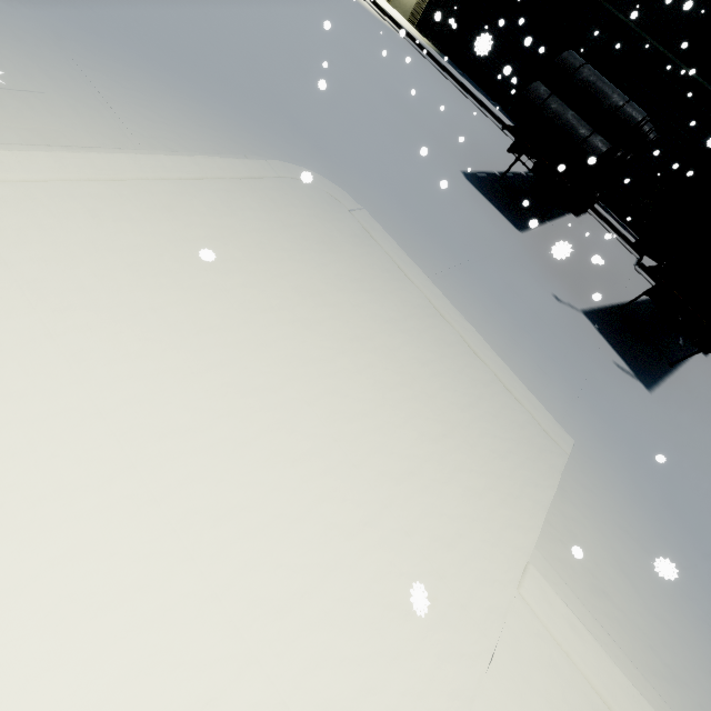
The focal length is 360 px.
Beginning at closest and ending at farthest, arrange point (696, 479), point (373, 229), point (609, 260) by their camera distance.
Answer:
point (373, 229)
point (696, 479)
point (609, 260)

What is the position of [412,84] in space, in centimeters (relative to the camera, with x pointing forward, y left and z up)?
(1285, -207, 978)

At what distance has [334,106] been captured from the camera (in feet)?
25.9

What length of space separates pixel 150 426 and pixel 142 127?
4.01 m

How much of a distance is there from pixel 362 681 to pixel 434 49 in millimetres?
25230

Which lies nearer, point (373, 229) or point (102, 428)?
point (102, 428)

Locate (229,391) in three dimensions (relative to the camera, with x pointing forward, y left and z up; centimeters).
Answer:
(269, 95, -27)

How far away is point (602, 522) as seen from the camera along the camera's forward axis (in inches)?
172

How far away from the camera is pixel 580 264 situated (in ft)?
34.0

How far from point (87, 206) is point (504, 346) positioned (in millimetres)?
5426

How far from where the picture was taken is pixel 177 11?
664cm

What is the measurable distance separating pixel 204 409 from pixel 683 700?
529cm

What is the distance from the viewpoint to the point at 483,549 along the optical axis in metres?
2.99

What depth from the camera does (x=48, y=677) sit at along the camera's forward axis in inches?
61.2

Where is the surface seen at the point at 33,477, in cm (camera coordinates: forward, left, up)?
(189, 171, -65)

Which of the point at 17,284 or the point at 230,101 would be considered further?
the point at 230,101

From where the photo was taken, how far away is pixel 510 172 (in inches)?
497

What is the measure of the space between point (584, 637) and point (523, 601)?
0.64 metres

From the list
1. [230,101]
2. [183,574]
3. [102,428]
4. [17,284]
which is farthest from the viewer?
[230,101]

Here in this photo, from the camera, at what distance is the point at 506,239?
8.45 m

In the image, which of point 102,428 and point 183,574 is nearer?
point 183,574

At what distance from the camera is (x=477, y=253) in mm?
7137

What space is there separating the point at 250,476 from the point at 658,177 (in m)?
21.8
